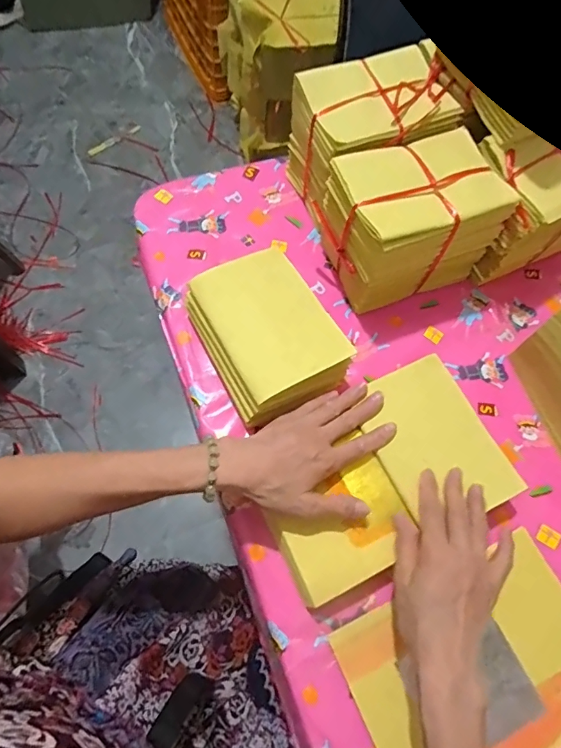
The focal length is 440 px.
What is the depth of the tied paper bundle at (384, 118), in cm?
56.5
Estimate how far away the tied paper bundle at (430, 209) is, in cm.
52.7
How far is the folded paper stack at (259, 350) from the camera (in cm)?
49.5
